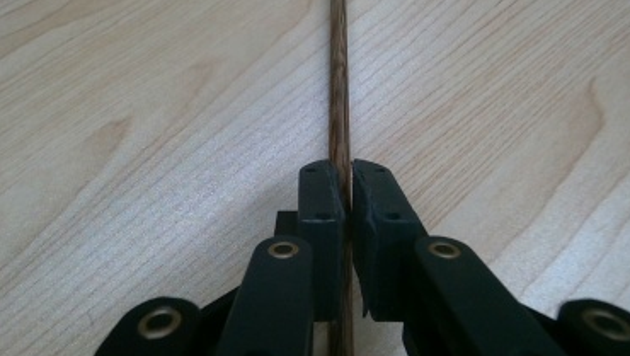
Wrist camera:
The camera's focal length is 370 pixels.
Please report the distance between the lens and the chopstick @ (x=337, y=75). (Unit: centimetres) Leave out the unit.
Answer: 12.9
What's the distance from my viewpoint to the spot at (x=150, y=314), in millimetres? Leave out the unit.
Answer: 58
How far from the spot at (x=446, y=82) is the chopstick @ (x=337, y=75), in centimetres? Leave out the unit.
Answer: 3.9
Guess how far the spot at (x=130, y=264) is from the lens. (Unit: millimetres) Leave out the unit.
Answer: 109
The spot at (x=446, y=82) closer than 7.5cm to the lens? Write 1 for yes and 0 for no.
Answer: 0
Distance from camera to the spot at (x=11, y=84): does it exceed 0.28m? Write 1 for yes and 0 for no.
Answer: 0
